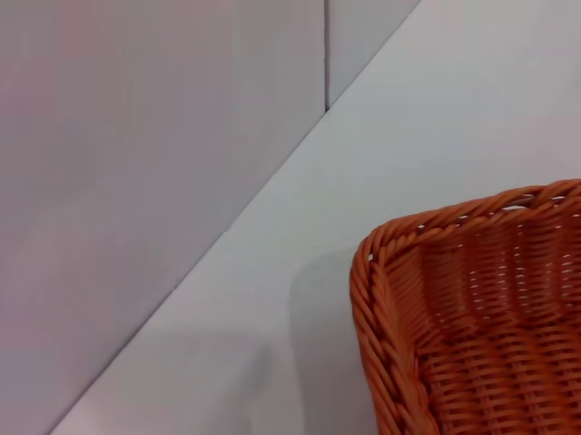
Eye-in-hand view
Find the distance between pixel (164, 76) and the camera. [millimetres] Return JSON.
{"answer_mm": 269}

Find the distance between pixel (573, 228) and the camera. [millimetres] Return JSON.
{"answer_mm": 300}

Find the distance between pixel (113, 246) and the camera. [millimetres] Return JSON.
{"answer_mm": 296}

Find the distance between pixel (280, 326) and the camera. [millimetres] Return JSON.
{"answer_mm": 355}

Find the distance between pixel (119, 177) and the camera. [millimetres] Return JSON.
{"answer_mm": 275}

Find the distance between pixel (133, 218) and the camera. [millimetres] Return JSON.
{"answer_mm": 301}

